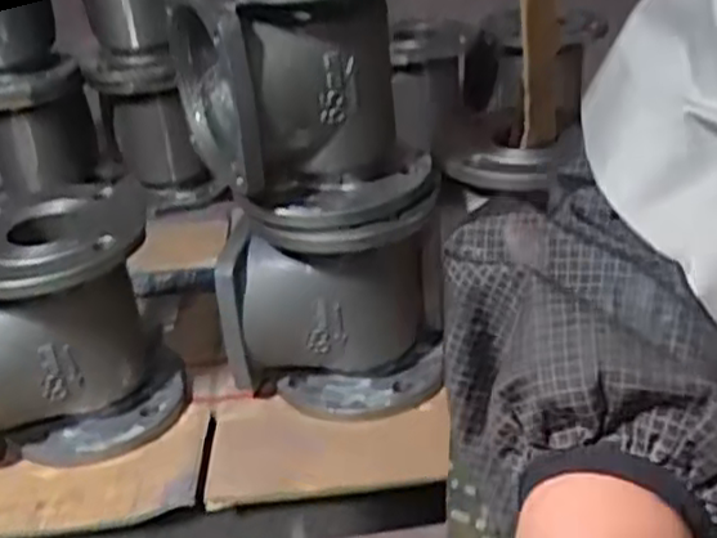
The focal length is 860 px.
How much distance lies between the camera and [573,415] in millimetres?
224

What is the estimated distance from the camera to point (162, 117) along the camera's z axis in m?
1.093

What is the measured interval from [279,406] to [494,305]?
1.892ft

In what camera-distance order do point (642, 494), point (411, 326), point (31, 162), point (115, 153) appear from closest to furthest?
point (642, 494), point (411, 326), point (31, 162), point (115, 153)

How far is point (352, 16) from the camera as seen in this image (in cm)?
59.3

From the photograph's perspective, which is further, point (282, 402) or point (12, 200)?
point (12, 200)

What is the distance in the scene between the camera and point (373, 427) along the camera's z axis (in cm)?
77.7

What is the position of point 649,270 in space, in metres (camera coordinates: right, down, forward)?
(0.083, 0.001, 0.248)

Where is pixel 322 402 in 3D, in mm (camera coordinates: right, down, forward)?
(-34, 125, 811)

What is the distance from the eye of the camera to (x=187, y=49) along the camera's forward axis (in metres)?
0.700

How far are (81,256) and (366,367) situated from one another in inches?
11.14

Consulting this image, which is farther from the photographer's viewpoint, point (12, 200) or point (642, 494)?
point (12, 200)

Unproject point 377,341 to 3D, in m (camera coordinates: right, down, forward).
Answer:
(0.018, 0.068, 0.805)

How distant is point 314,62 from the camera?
0.637m

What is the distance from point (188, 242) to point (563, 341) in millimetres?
908

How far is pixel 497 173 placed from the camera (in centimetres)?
77.8

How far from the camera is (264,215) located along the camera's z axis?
2.279ft

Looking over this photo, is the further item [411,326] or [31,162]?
[31,162]

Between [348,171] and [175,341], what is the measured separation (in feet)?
1.038

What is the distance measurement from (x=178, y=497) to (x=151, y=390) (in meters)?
0.150

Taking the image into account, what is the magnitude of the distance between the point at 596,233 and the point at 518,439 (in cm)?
6.9

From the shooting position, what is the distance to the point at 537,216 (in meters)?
0.269

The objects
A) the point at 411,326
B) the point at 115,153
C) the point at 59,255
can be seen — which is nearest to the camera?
the point at 59,255
